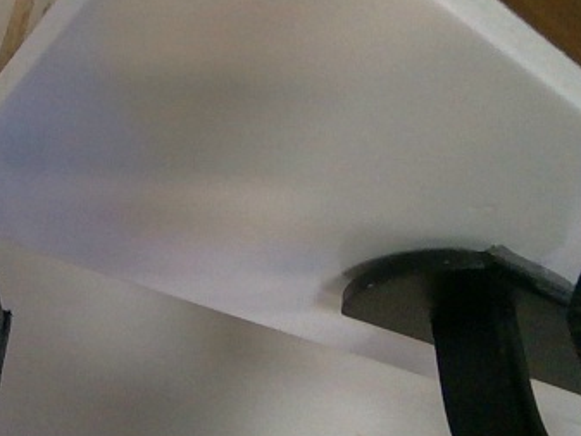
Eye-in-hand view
Seen from the camera, the spot at pixel (138,202) lies at a depth of 4 inches.
Seen from the camera, the spot at pixel (28,174) lies at a depth of 3 inches.
A string stretched from the spot at pixel (28,174) to the spot at pixel (343,312) would measure 2 inches.
Of the spot at pixel (343,312) and the spot at pixel (390,152), the one farther from the camera is the spot at pixel (343,312).
The photo places the spot at pixel (362,209) at a depth of 4 inches.
Along the camera's viewing axis, the spot at pixel (309,223) is 4 inches out.
The spot at pixel (309,223) and the spot at pixel (138,202) sit about 1 inch from each other.
Seen from the camera, the spot at pixel (100,219) lies at a depth of 4 inches.
